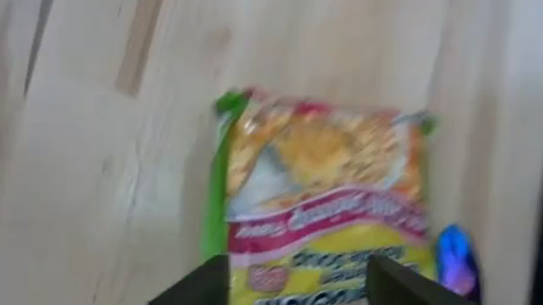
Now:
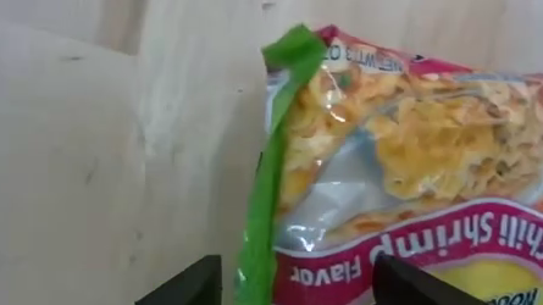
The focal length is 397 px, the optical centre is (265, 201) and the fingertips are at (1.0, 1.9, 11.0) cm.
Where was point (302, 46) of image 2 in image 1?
[234, 100]
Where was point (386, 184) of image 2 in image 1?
[290, 177]
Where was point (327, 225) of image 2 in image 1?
[257, 201]
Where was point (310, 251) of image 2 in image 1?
[248, 218]
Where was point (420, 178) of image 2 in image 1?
[310, 173]
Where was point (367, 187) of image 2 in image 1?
[279, 179]
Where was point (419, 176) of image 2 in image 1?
[309, 172]
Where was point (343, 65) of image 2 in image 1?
[257, 109]
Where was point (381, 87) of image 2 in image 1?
[280, 120]
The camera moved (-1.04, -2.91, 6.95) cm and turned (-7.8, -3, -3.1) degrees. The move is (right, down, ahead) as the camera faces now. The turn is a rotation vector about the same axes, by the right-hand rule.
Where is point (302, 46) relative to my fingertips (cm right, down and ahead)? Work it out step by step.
Match in image 1: (234, 100)
Lens distortion: small
Without the rotation = (234, 100) rotated by (7.8, 3, 3.1) degrees = (261, 39)
Shift in x = 261 − 302 = -41 px
Pixels from centre = 261 − 265 = -4 px
Depth = (focal length × move right − pixels from centre × move ahead) / shift = (397 × (-1.04) − (-4) × 6.95) / (-41) = (-412.88 − (-27.8)) / (-41) = -385.08 / (-41) = 9.4 cm
Right of the camera = (x − centre x) × depth / focal length = (302 − 265) × 9.4 / 397 = 0.9 cm
Down from the camera = (y − centre y) × depth / focal length = (46 − 201) × 9.4 / 397 = -3.7 cm
Offset = (right, down, depth) − fingertips = (0.9, -3.7, 9.4) − (1.0, 1.9, 11.0) = (-0.1, -5.6, -1.6) cm
Between the fingers? no
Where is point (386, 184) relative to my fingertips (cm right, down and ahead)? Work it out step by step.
Match in image 1: (290, 177)
Lens distortion: small
Without the rotation = (290, 177) rotated by (7.8, 3, 3.1) degrees = (314, 124)
Shift in x = 314 − 386 = -72 px
Pixels from centre = 314 − 265 = 49 px
Depth = (focal length × move right − pixels from centre × move ahead) / shift = (397 × (-1.04) − 49 × 6.95) / (-72) = (-412.88 − 340.55) / (-72) = -753.43 / (-72) = 10.5 cm
Right of the camera = (x − centre x) × depth / focal length = (386 − 265) × 10.5 / 397 = 3.2 cm
Down from the camera = (y − centre y) × depth / focal length = (184 − 201) × 10.5 / 397 = -0.4 cm
Offset = (right, down, depth) − fingertips = (3.2, -0.4, 10.5) − (1.0, 1.9, 11.0) = (2.2, -2.3, -0.5) cm
Between the fingers? no
